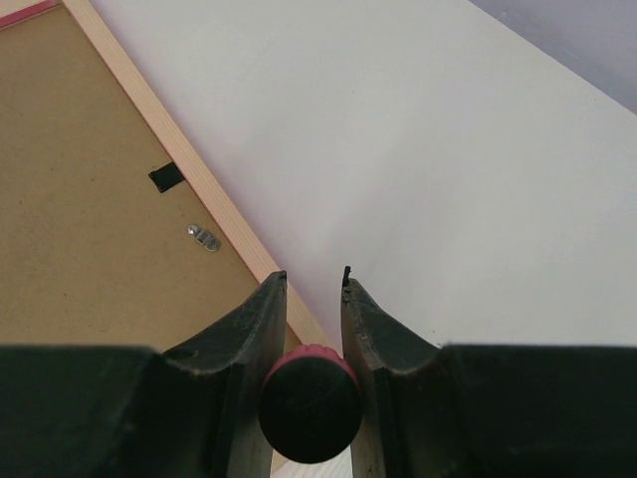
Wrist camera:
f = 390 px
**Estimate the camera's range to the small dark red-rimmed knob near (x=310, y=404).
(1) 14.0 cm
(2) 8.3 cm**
(2)

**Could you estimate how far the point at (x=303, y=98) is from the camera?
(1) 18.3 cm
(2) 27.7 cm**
(2)

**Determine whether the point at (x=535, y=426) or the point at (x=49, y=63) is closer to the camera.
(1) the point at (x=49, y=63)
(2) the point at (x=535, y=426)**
(2)

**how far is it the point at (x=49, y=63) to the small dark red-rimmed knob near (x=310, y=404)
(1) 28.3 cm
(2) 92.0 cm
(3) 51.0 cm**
(1)

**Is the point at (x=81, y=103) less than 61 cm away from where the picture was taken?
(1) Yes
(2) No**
(1)

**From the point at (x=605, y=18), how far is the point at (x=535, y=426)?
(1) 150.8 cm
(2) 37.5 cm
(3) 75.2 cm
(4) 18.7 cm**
(2)

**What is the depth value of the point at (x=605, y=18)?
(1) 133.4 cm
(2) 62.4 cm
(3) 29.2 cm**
(3)

